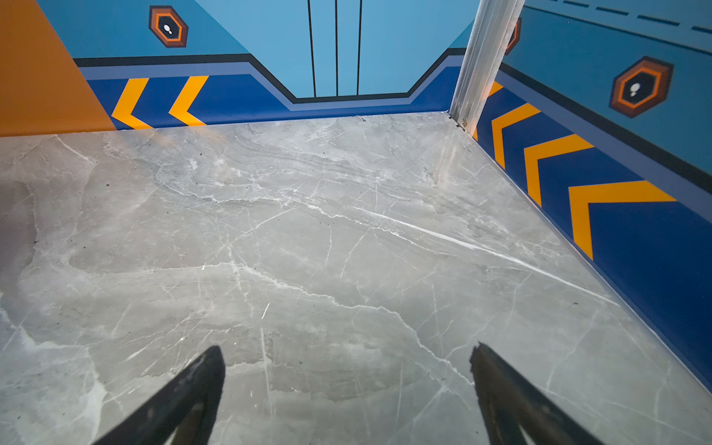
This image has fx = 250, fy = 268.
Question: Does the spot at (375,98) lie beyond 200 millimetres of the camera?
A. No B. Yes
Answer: B

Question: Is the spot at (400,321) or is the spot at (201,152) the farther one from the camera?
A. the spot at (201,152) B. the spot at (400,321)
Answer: A

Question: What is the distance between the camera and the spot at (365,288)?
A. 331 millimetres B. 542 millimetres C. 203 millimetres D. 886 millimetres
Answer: C

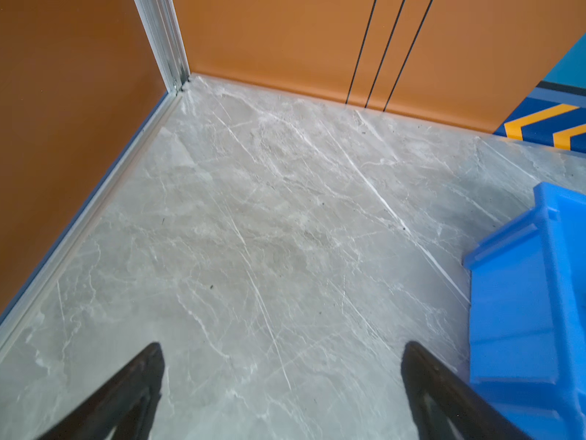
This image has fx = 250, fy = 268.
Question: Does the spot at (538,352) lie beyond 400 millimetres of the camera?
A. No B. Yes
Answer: A

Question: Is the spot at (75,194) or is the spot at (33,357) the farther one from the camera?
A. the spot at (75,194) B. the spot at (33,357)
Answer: A

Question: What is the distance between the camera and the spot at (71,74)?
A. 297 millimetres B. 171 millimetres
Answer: A

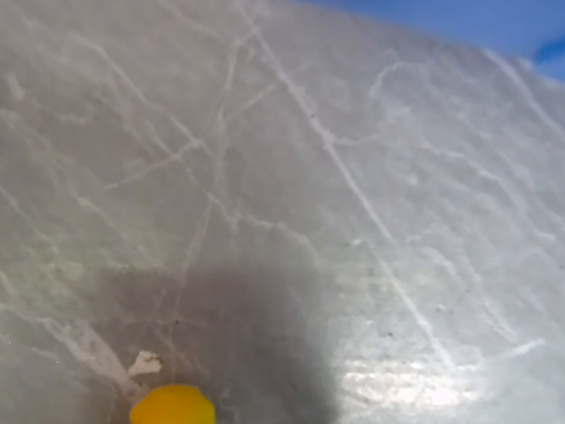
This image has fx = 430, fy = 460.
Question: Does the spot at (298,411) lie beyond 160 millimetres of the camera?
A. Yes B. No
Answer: B

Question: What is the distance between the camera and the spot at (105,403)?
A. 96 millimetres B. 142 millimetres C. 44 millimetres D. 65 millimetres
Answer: A

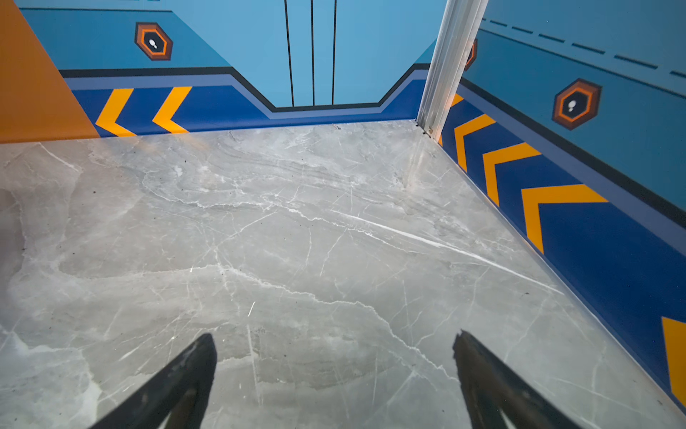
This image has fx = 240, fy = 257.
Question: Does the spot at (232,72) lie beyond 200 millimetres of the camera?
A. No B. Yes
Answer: B

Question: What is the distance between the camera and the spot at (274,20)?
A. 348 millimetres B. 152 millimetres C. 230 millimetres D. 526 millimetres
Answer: A

